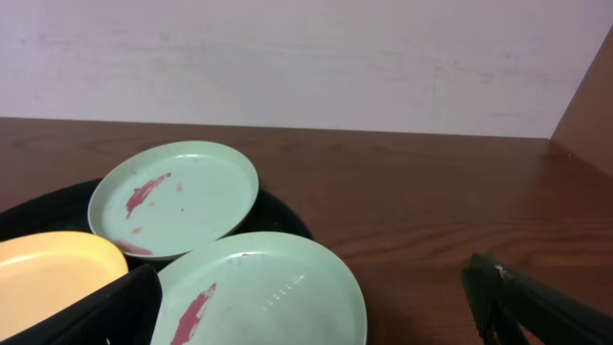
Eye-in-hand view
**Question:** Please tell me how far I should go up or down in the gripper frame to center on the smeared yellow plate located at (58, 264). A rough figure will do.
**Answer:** The gripper's vertical error to the smeared yellow plate located at (58, 264), expressed in its own frame, is 0.13 m down.

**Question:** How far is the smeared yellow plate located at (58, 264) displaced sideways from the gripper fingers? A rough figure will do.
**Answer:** The horizontal offset in the image from the tool tip to the smeared yellow plate located at (58, 264) is 0.23 m to the left.

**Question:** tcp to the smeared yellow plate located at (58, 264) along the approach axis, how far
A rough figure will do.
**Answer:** The gripper's remaining advance to be level with the smeared yellow plate located at (58, 264) is 0.15 m.

